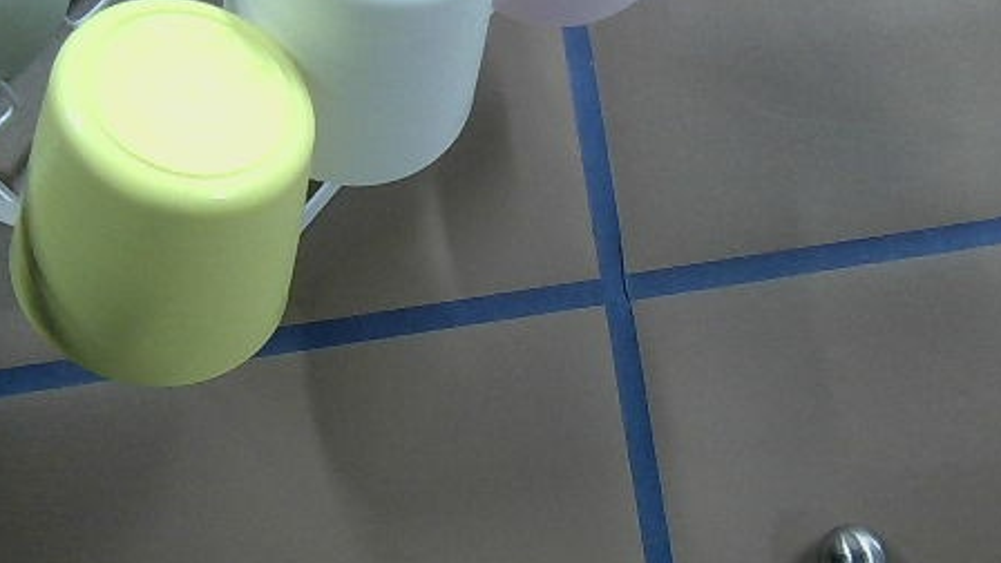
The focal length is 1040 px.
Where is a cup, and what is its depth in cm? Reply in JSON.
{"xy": [161, 213], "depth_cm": 22.3}
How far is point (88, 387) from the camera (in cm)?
37.3
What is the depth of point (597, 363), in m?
0.378
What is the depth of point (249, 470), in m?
0.374
